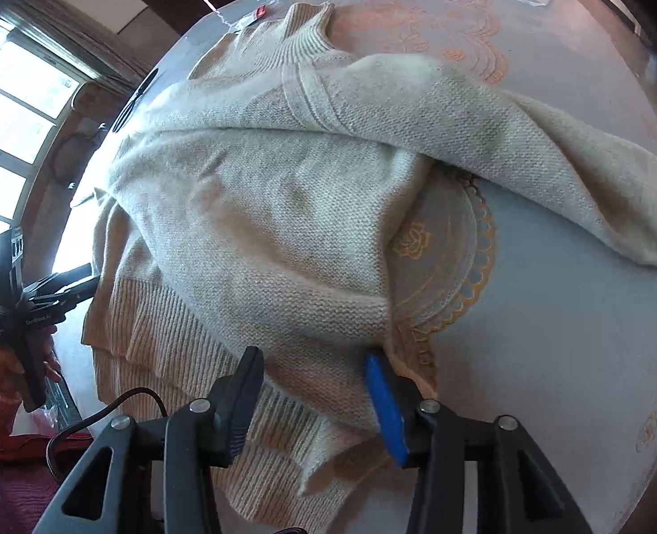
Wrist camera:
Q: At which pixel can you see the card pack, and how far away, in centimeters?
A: not in view
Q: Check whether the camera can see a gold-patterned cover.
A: yep
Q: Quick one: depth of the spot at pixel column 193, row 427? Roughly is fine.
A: 6cm
